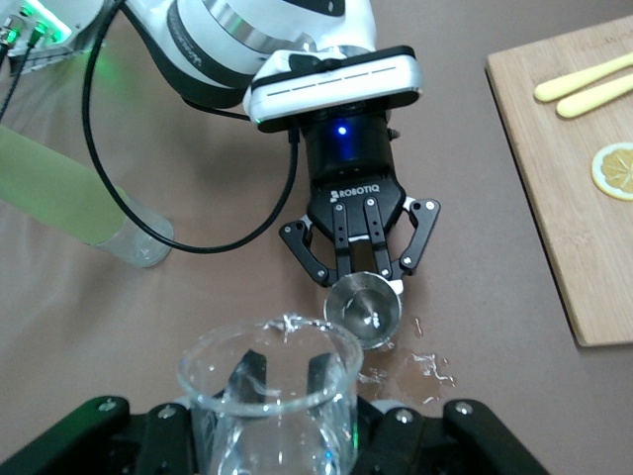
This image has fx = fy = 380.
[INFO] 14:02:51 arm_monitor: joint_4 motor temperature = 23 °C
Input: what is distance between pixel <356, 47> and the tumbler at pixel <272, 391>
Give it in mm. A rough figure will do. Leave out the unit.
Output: 242
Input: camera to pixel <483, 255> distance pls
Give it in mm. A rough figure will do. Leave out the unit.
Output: 375
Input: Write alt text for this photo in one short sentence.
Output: A robot gripper holds a small metal cup beside a clear glass container above a wet tabletop.
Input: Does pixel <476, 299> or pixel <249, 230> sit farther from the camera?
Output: pixel <249, 230>
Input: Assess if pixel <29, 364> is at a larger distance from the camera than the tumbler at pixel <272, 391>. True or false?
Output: true
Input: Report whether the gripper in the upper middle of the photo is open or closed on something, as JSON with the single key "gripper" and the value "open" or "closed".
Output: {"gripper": "closed"}
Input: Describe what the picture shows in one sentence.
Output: A black Robotiq gripper on a white arm holds a small metal cup near a clear glass container, with spilled liquid on the brown surface and a wooden board with a lemon slice to the right.
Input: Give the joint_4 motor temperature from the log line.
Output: 23 °C
